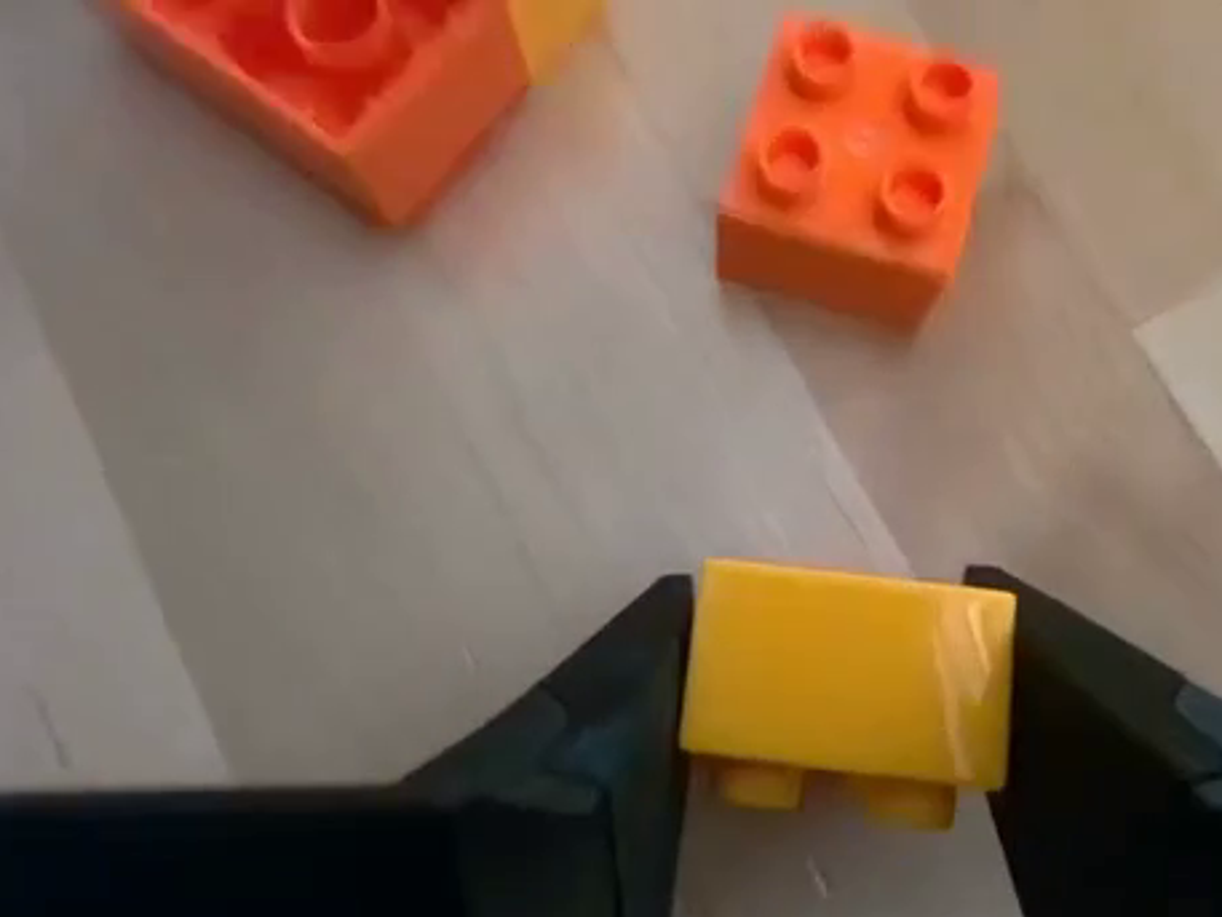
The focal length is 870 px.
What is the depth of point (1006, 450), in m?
0.13
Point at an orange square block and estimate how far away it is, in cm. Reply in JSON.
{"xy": [854, 167], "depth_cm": 11.4}
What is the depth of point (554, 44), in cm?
13.3
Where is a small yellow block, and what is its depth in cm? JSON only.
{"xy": [848, 664], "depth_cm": 8.7}
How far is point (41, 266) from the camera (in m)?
0.13
